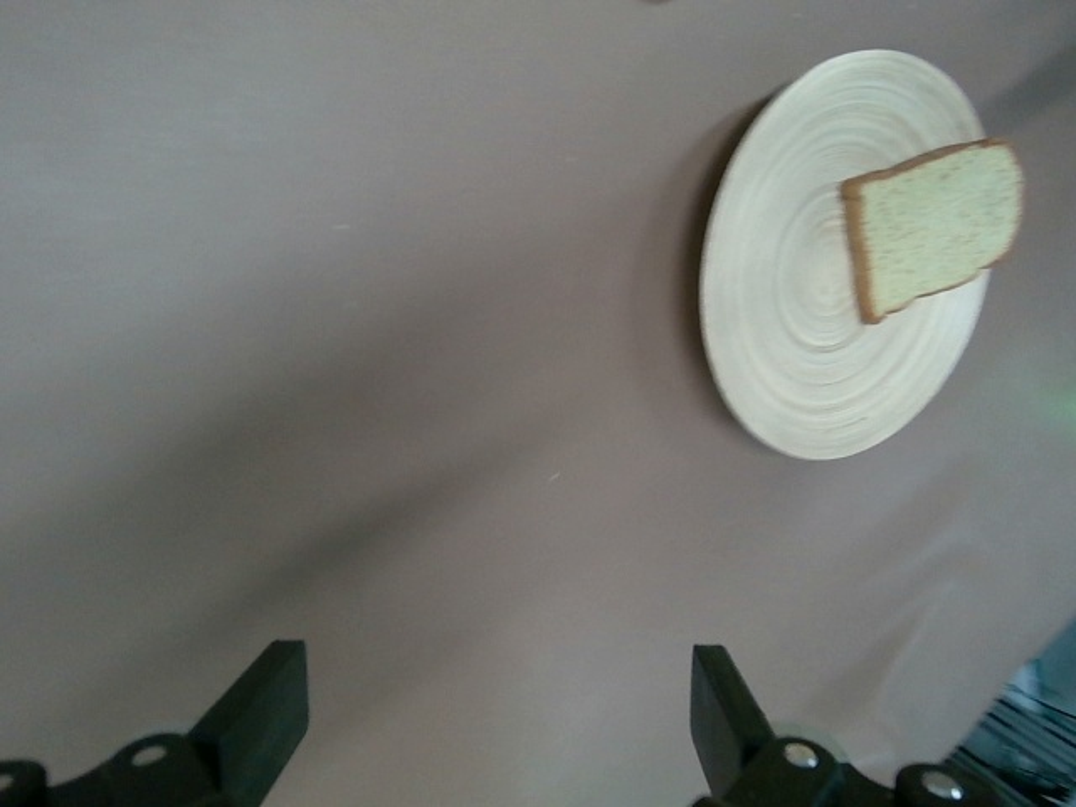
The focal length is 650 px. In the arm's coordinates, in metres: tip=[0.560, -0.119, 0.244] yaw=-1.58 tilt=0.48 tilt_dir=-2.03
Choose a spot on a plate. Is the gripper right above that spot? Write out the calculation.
Plate: pixel (819, 382)
Where the gripper would land: (342, 408)
Gap right in the picture ≈ 0.367 m
Gap up in the picture ≈ -0.026 m (measured parallel to the ground, though from here the point appears above the landing spot)
Picture right, in the arm's axes = (cos(yaw), sin(yaw)) = (cos(-1.58), sin(-1.58)) = (-0.009, -1.000)
Picture up, in the arm's axes = (-sin(yaw), cos(yaw)) = (1.000, -0.009)
Move = gap right × picture right + gap up × picture up = 0.367 × (-0.009, -1.000) + (-0.026) × (1.000, -0.009) = (-0.029, -0.367) m
Goal = tip + move = (0.560, -0.119) + (-0.029, -0.367) = (0.531, -0.486) m
Distance to move = √((-0.029)² + (-0.367)²) = 0.368 m
Lined up (within 0.02 m)? 0.368 ≥ 0.02, so no
